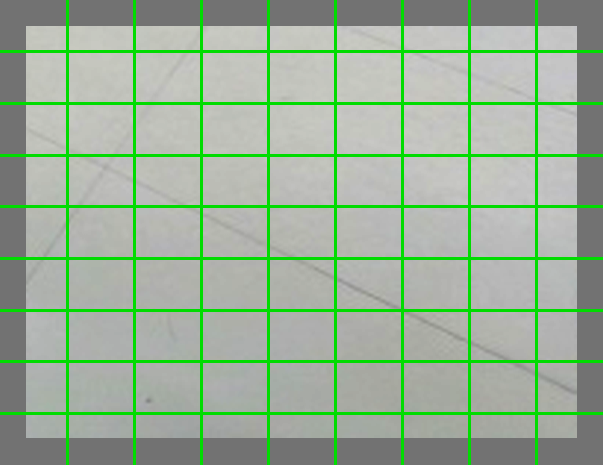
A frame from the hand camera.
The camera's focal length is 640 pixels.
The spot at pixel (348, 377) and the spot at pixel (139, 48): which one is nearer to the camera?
spot at pixel (348, 377)

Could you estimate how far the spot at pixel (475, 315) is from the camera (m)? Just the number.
0.201

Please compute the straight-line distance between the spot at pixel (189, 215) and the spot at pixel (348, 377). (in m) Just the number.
0.069

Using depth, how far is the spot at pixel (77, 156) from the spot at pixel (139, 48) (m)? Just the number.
0.050

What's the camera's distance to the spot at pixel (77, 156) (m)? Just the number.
0.208

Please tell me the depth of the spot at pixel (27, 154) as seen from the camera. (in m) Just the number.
0.207

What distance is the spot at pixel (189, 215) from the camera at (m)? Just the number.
0.204

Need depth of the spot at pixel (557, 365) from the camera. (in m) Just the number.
0.198

